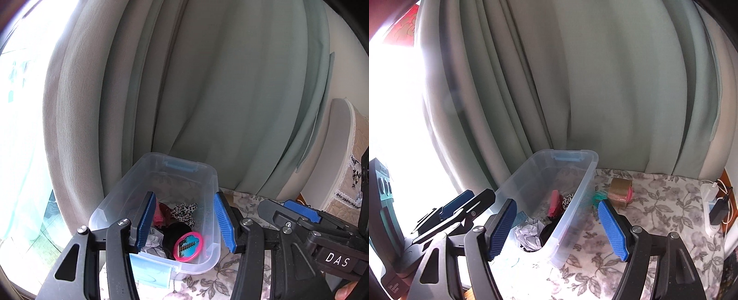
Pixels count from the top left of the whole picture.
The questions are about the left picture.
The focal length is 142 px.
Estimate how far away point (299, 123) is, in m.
0.37
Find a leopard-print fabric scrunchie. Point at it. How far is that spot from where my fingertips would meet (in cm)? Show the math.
Where the fingertips would meet: at (183, 195), depth: about 13.1 cm
Leopard-print fabric scrunchie: at (186, 211), depth: about 37.1 cm
Ahead = object depth - fingertip depth = 37.1 - 13.1 = 24.0 cm
Right of the fingertips: about 0.6 cm
Down from the fingertips: about 11.0 cm
Total distance = sqrt(ahead^2 + right^2 + down^2) = sqrt(24.0^2 + 0.6^2 + 11.0^2) = 26.4 cm
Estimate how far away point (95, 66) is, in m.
0.13
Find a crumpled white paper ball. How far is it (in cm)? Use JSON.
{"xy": [152, 242], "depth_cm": 24.6}
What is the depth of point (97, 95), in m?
0.16
